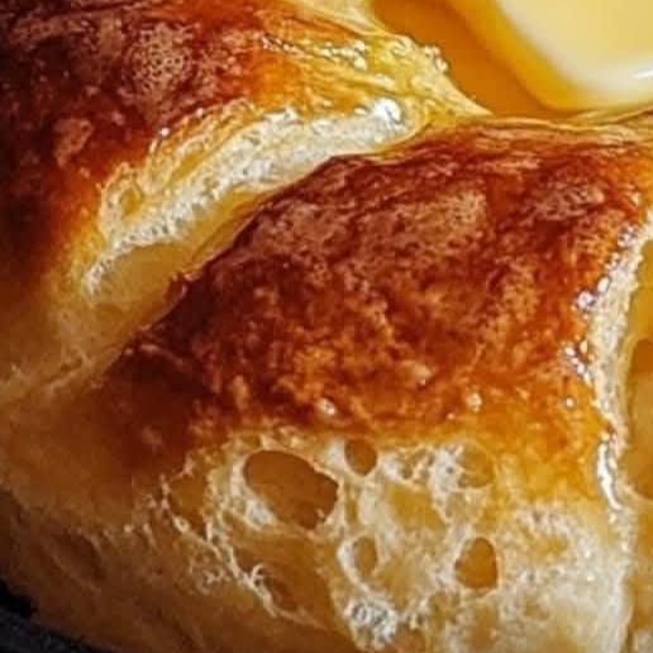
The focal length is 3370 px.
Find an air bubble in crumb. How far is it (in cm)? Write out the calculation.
Pixel: (291, 487)
Edge pixels: (247, 460), (330, 514)
Size in the image = √((330 - 247)² + (514 - 460)²) = 99 px
True size ≈ 1.2 cm
Distance = focal length · true size / size in the image = 3370 · 1.2 / 99 = 40.8 cm
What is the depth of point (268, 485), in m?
0.398
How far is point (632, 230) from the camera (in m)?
0.409
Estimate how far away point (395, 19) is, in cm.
47.0
